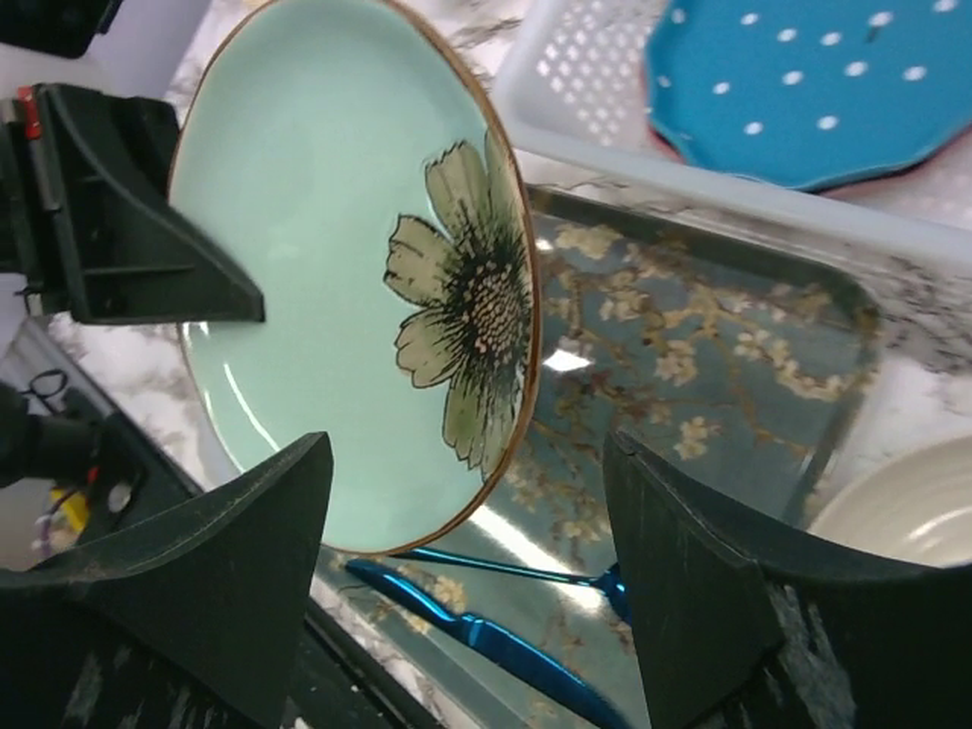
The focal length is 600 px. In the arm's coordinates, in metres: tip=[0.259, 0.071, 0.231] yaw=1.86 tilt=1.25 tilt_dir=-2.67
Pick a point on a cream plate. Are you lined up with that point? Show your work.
Cream plate: at (905, 512)
Spot straight below the gripper: (513, 462)
Offset right in the image ≈ 0.111 m
Offset up in the image ≈ -0.007 m
Image right, in the arm's axes = (cos(yaw), sin(yaw)) = (cos(1.86), sin(1.86)) = (-0.285, 0.958)
Image up, in the arm's axes = (-sin(yaw), cos(yaw)) = (-0.958, -0.285)
Move = offset right * image right + offset up * image up = 0.111 * (-0.285, 0.958) + (-0.007) * (-0.958, -0.285) = (-0.025, 0.108) m
New position = tip + move = (0.259, 0.071) + (-0.025, 0.108) = (0.234, 0.179) m
Length of the move = sqrt((-0.025)^2 + 0.108^2) = 0.111 m
Lined up (within 0.02 m)? 0.111 >= 0.02, so no
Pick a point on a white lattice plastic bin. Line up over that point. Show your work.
White lattice plastic bin: at (568, 97)
Spot straight below the gripper: (513, 462)
Offset right in the image ≈ -0.017 m (measured parallel to the ground, though from here the point appears right of the landing spot)
Offset up in the image ≈ 0.238 m
Image right, in the arm's axes = (cos(yaw), sin(yaw)) = (cos(1.86), sin(1.86)) = (-0.285, 0.958)
Image up, in the arm's axes = (-sin(yaw), cos(yaw)) = (-0.958, -0.285)
Move = offset right * image right + offset up * image up = -0.017 * (-0.285, 0.958) + 0.238 * (-0.958, -0.285) = (-0.223, -0.084) m
New position = tip + move = (0.259, 0.071) + (-0.223, -0.084) = (0.036, -0.013) m
Length of the move = sqrt((-0.223)^2 + (-0.084)^2) = 0.238 m
Lined up before the move (within 0.02 m)? 0.238 >= 0.02, so no
